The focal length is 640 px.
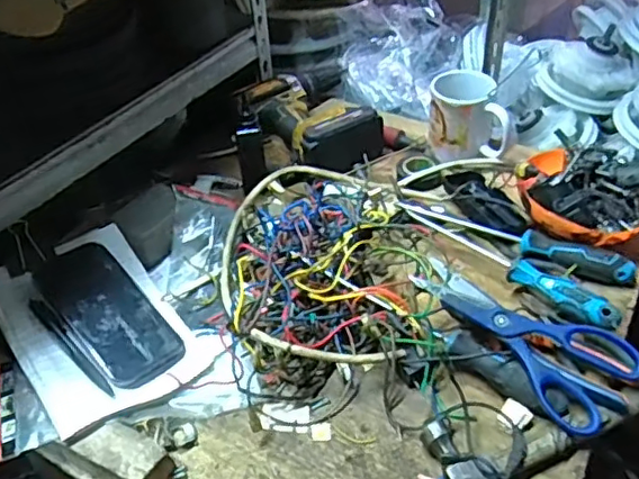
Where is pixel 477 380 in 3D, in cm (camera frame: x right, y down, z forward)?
(14.7, 13.1, 60.5)

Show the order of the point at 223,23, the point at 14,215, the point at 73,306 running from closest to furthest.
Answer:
the point at 73,306 → the point at 14,215 → the point at 223,23

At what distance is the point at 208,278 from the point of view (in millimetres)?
695

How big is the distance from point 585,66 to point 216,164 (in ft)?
1.884

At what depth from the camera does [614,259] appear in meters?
0.669

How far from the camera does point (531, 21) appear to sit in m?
1.439

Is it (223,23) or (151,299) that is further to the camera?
(223,23)

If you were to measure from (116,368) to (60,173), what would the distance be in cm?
30.1

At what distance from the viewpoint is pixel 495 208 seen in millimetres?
779

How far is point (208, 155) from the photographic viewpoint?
0.954 meters

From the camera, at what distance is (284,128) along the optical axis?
89.5cm

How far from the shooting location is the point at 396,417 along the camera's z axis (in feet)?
1.936

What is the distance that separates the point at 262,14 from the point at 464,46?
331 mm

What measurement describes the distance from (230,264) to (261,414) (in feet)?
0.575

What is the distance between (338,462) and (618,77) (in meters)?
0.759

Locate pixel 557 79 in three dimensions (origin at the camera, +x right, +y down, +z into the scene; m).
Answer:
(0.369, -0.249, 1.004)

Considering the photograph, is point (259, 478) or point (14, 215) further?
point (14, 215)

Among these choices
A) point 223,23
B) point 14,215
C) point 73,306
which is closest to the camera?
point 73,306

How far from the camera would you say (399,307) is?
613mm

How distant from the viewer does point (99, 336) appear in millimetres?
606

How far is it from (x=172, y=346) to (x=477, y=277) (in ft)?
1.105

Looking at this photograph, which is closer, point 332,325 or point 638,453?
point 332,325

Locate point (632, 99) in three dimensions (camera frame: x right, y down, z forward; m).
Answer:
(0.438, -0.196, 0.910)
